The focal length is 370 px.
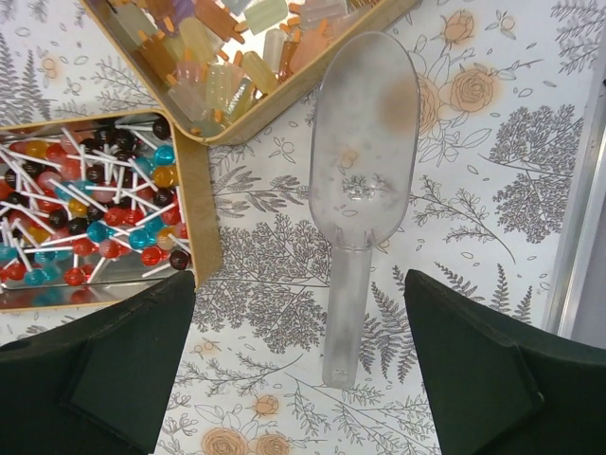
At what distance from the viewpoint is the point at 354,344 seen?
260mm

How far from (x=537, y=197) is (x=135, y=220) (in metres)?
0.277

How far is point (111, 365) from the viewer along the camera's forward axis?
85 millimetres

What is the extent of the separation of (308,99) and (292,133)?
0.025 meters

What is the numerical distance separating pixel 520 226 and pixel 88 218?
30.6cm

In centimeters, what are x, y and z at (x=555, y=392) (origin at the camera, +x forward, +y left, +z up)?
(6.1, -4.2, -2.7)

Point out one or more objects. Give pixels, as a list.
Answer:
- clear plastic scoop (359, 153)

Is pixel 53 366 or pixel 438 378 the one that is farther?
pixel 438 378

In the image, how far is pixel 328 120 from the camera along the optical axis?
0.824 ft

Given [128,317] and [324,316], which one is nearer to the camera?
[128,317]

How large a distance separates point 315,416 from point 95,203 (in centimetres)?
23.1

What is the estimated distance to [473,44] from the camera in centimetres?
23.4

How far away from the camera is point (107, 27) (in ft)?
0.676

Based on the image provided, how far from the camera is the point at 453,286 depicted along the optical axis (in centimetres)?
26.5

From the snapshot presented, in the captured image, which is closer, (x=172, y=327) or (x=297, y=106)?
(x=172, y=327)

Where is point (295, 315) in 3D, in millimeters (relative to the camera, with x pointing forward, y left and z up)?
(281, 6, -63)

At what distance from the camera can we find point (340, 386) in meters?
0.276

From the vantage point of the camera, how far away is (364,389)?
28.7cm
